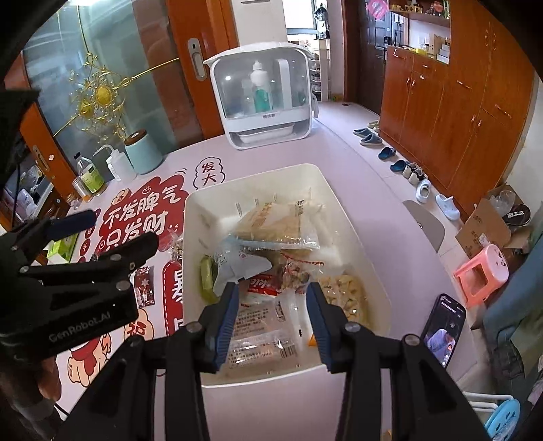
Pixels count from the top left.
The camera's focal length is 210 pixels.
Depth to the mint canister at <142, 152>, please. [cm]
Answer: The camera is 54.2 cm from the mint canister at <142, 152>.
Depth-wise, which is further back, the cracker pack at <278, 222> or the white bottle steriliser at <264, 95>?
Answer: The white bottle steriliser is the more distant one.
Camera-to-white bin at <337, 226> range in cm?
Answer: 32.3 cm, roughly.
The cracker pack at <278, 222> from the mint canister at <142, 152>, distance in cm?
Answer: It's about 54.9 cm.
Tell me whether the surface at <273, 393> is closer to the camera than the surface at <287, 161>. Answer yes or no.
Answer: yes
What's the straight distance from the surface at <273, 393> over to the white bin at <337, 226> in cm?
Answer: I'd say 27.6 cm.
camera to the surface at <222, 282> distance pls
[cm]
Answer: Close to 28.4 cm.
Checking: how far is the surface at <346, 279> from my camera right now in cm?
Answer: Roughly 27.0 cm.
